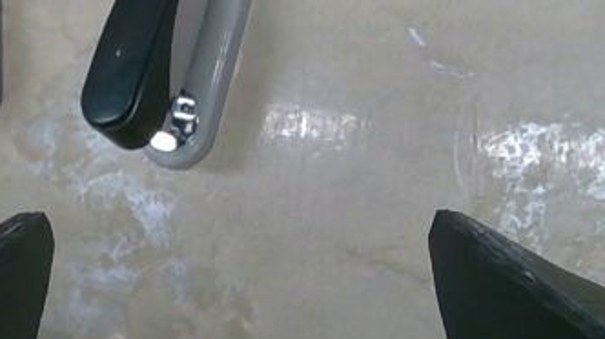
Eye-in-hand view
the grey stapler at (166, 50) lateral side vs the fingertips ... Left.
forward distance from the fingertips along the gripper's pointing direction to the grey stapler at (166, 50) ... 4.7 inches.
